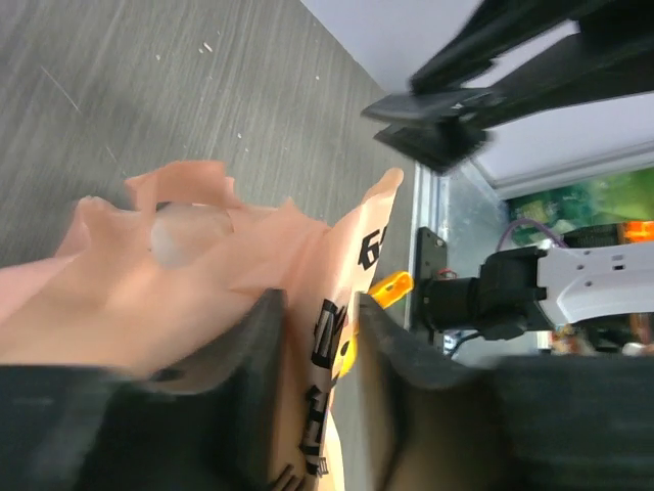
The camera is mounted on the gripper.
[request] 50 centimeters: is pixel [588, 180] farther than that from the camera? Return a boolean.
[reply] True
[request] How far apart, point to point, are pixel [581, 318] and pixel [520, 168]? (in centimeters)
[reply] Approximately 43.1 centimeters
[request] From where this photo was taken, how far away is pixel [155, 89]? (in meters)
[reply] Approximately 0.281 meters
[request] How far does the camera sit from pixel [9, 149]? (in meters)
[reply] Approximately 0.213 meters
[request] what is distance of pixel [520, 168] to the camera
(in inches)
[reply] Approximately 28.9 inches
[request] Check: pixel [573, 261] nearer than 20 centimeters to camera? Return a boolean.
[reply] False
